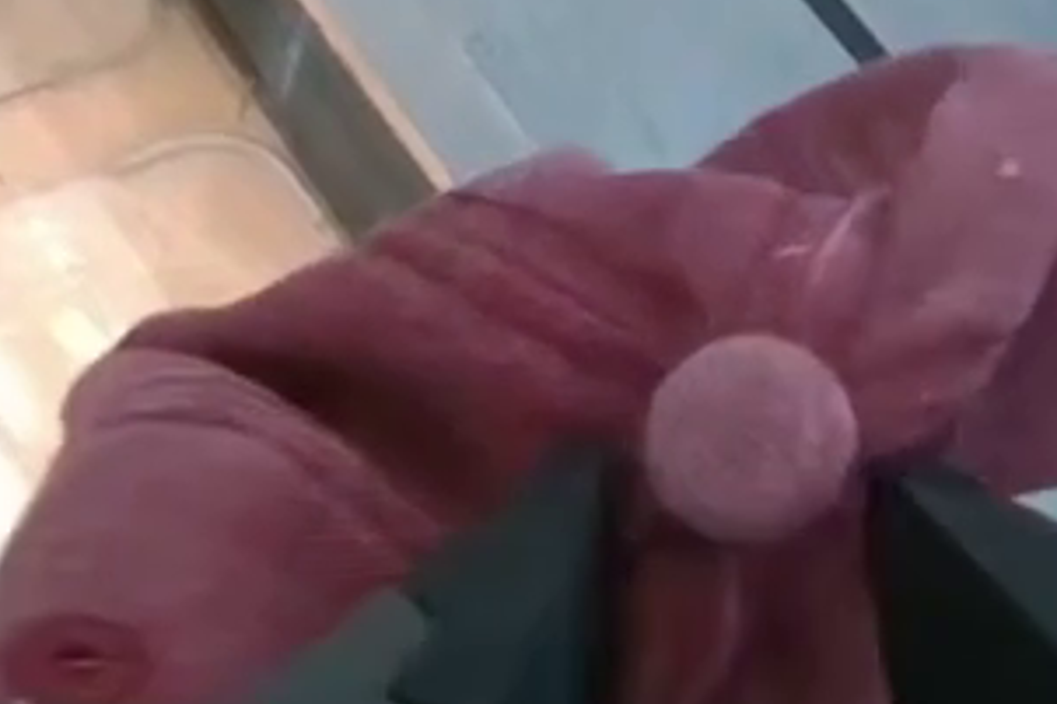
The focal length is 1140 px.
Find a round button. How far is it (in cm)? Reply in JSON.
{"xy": [754, 436], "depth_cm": 9.5}
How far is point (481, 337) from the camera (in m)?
0.111
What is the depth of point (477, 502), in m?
0.112
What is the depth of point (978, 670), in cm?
8.1
